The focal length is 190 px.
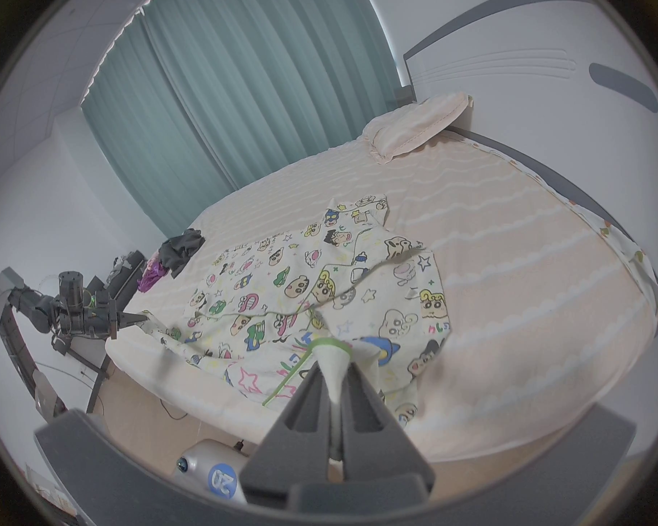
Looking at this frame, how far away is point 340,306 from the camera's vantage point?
0.268m

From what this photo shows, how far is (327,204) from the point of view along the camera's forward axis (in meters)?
0.524

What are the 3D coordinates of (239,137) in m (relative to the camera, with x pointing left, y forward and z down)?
(0.806, 1.384, -1.124)

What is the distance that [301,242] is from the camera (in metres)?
0.427

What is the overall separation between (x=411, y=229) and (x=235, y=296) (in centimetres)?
37.9

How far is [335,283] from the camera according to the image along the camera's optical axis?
28.3 centimetres

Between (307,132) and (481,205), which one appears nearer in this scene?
(481,205)

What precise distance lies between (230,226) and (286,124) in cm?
111.9

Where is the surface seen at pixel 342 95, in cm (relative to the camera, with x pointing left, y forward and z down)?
(-10.1, 116.0, -131.0)

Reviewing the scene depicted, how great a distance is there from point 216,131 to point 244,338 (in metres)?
1.904

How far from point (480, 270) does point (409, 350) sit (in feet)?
0.510

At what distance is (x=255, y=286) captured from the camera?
0.382 metres

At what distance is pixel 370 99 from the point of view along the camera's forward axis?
1191 mm

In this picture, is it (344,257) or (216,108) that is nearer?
(344,257)

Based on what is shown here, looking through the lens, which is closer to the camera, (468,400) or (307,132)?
(468,400)

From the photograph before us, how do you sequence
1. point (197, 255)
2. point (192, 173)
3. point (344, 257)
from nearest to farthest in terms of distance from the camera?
point (344, 257)
point (197, 255)
point (192, 173)

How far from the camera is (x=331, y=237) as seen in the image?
38.2 cm

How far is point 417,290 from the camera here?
9.16 inches

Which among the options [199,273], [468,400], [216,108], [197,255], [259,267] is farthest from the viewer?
[216,108]

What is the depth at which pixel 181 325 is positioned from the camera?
373 mm

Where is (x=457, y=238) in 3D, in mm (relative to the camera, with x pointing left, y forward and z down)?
(-207, 265, -39)

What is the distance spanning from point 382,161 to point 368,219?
39.0 centimetres

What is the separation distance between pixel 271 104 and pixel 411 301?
1747mm
